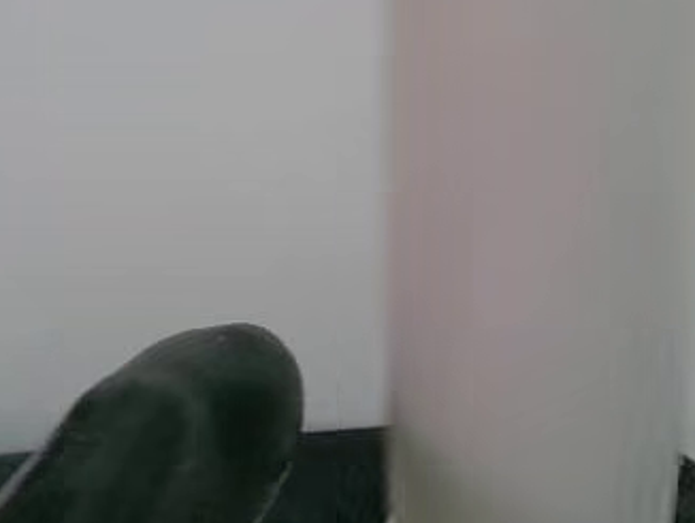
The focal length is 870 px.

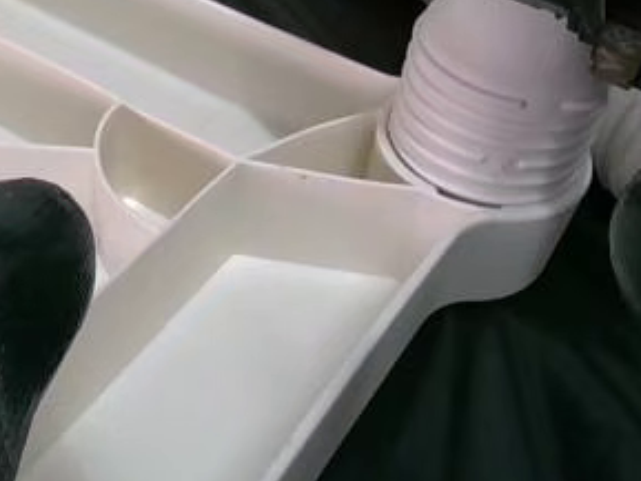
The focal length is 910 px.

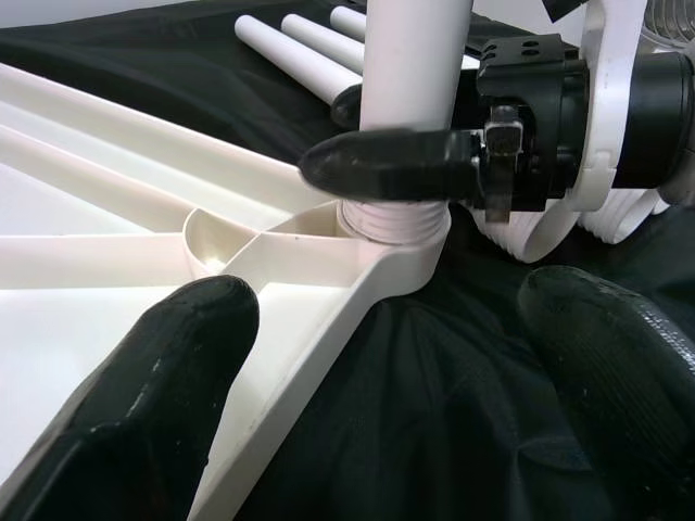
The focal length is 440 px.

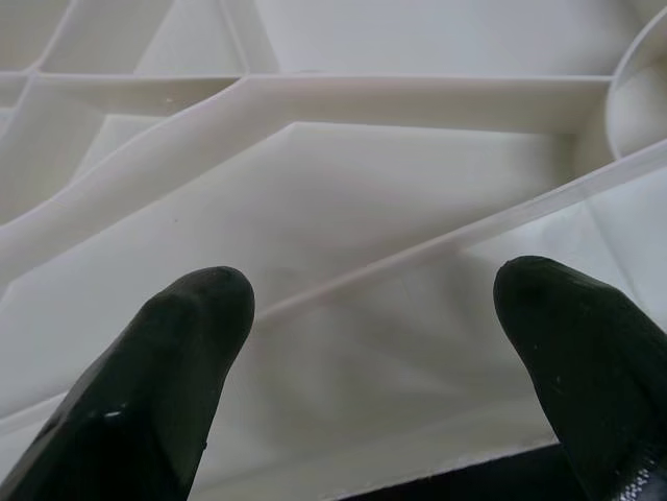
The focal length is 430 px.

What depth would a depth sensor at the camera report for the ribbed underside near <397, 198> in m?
0.133

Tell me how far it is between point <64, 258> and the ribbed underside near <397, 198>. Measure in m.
0.133

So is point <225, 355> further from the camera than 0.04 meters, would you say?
Yep

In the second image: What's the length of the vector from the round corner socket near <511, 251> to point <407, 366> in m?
0.038

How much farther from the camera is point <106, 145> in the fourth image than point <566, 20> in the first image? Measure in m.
0.096

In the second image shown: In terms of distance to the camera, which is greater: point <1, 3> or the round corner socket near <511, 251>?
point <1, 3>

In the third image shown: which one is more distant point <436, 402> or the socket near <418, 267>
socket near <418, 267>

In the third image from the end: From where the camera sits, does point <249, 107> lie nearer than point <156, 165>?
Nope

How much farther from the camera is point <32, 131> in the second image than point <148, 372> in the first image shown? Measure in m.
0.151

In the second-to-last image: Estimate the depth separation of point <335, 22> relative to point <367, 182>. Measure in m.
0.307

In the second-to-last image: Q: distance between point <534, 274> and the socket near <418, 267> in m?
0.111

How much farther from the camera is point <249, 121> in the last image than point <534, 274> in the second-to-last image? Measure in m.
0.051

